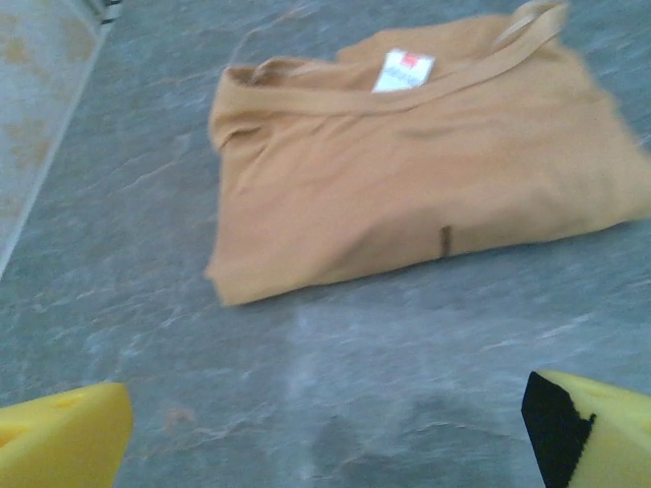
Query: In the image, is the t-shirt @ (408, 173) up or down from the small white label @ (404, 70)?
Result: Down.
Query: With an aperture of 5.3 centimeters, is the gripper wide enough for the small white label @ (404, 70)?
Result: Yes.
